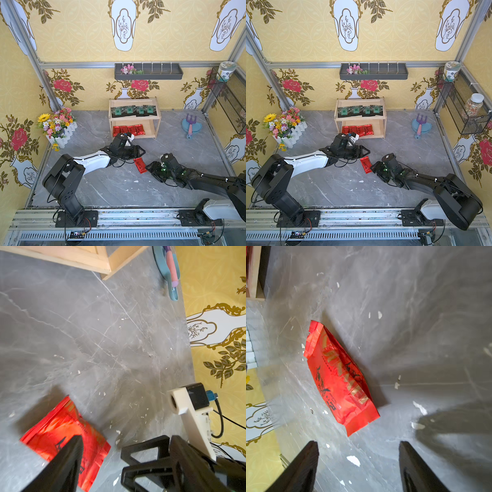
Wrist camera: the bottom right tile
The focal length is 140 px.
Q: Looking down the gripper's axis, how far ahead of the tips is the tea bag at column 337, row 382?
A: 0.047 m.
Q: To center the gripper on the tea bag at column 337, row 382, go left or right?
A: Left.
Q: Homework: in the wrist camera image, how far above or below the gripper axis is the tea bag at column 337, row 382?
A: Up: 0.021 m.
